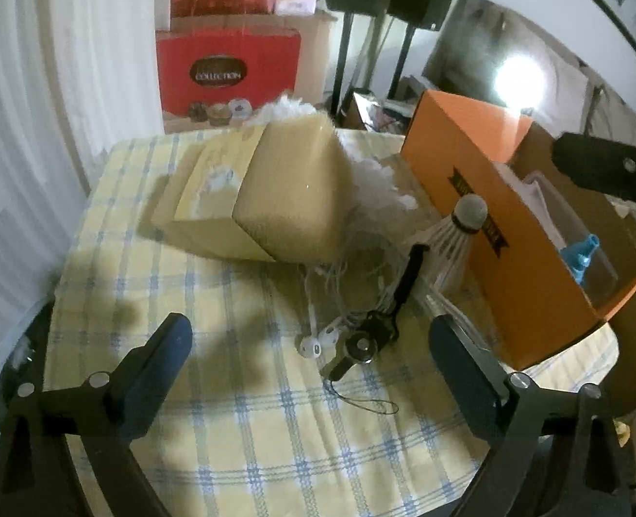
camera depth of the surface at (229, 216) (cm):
15.3
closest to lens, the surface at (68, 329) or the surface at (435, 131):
surface at (68, 329)
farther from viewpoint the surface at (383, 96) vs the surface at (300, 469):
surface at (383, 96)
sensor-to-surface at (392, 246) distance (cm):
23.7
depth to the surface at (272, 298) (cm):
21.6
